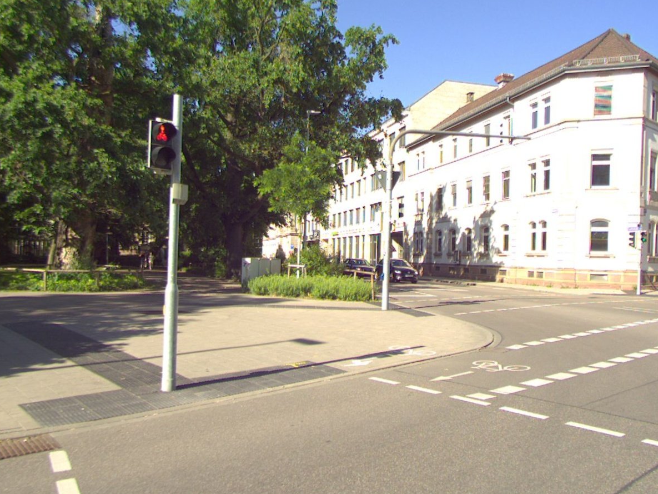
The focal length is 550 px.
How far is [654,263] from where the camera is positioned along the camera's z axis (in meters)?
31.7

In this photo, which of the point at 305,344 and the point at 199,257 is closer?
the point at 305,344

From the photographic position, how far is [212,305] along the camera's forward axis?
48.9 feet

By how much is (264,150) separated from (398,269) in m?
10.2

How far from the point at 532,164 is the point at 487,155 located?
572cm

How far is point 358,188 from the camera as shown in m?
71.6

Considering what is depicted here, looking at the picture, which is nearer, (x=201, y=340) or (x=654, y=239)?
(x=201, y=340)

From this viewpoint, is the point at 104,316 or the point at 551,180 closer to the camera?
the point at 104,316

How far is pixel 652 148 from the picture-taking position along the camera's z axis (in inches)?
1225

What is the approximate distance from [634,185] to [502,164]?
978 centimetres

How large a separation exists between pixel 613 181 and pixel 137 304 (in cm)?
2734

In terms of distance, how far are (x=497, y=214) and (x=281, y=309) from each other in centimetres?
2840

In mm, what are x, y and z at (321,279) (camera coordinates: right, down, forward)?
(-279, 1112, 19787)

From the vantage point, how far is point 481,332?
38.0 ft

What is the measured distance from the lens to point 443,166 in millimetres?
47775

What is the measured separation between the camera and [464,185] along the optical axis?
4405cm

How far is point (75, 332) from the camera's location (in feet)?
32.1

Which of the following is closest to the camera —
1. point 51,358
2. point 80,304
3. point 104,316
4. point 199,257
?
point 51,358

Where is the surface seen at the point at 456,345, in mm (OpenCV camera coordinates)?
(2340, 1747, 10111)

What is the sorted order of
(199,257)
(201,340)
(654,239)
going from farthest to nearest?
(199,257) > (654,239) > (201,340)

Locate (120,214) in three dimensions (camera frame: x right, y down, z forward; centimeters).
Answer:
(-805, -120, 2127)

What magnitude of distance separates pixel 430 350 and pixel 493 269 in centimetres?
3179

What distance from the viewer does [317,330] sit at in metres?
11.1
